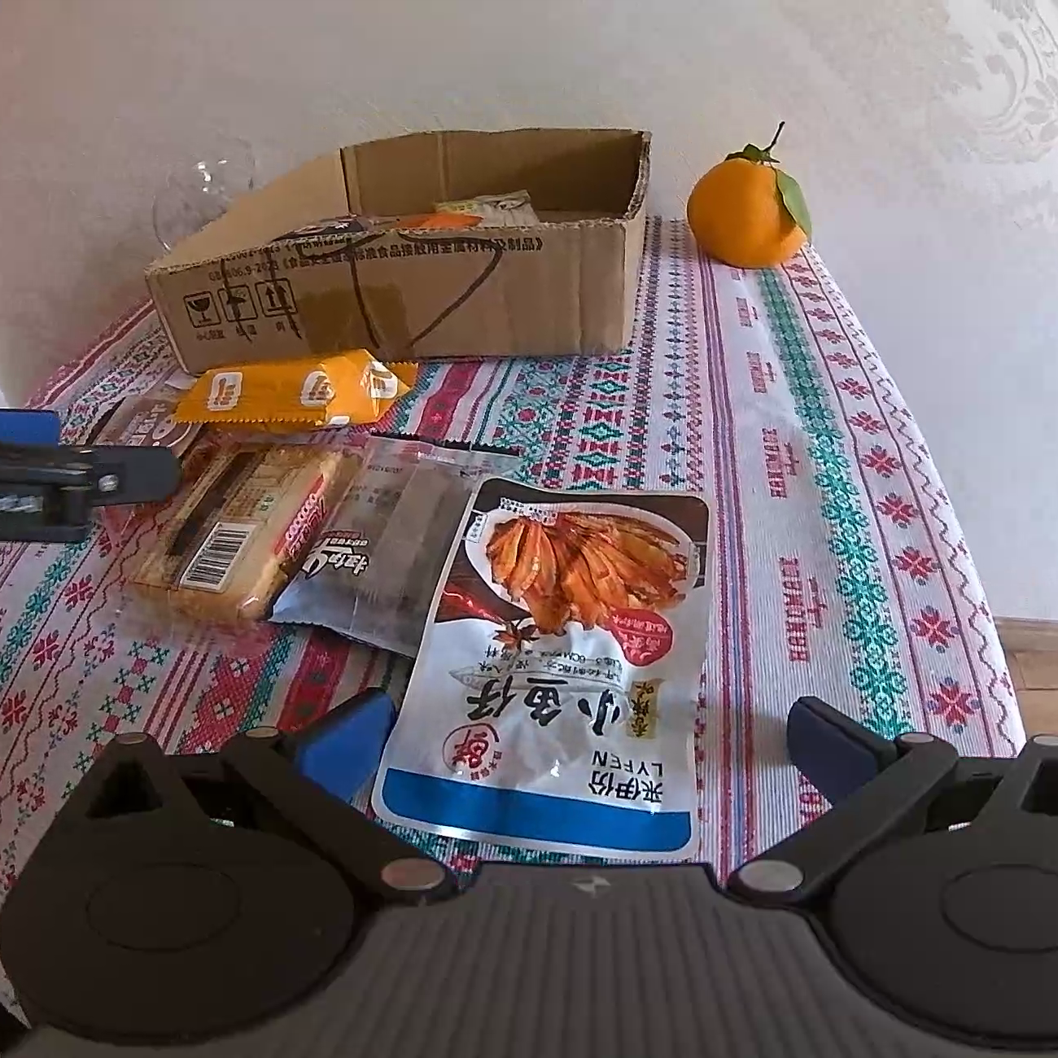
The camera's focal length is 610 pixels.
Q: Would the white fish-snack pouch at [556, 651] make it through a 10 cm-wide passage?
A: yes
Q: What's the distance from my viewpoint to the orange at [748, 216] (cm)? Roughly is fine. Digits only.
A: 34
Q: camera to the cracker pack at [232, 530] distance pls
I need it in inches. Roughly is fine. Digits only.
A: 7
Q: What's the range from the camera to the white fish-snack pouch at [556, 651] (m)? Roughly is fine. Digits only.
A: 0.15
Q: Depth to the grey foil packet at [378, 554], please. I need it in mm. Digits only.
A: 165
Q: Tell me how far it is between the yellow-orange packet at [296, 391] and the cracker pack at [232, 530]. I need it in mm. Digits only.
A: 50
